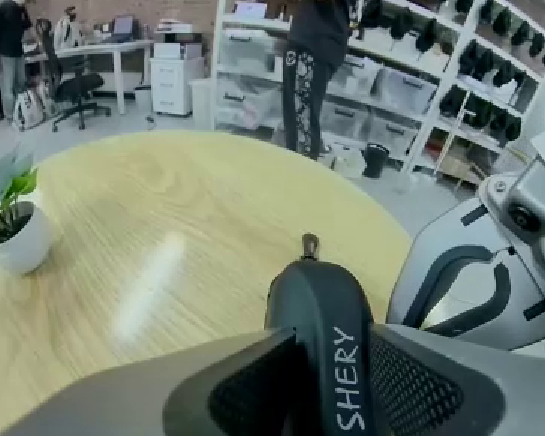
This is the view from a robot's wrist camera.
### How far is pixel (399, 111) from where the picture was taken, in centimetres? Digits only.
165.4

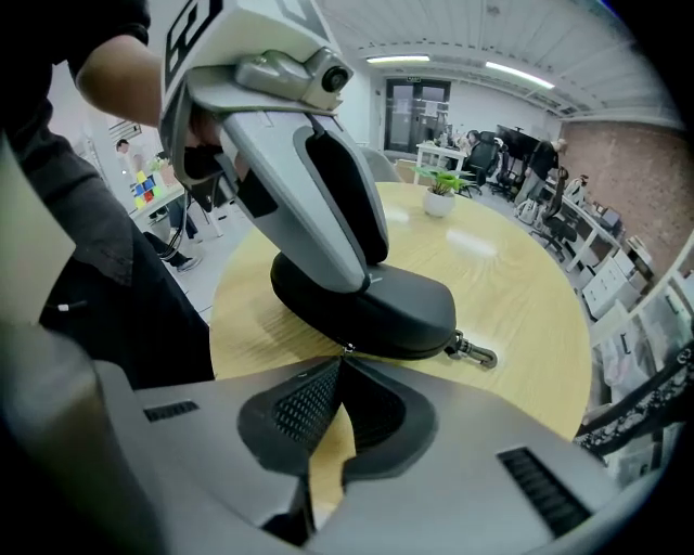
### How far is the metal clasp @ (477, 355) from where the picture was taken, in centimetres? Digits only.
11.1

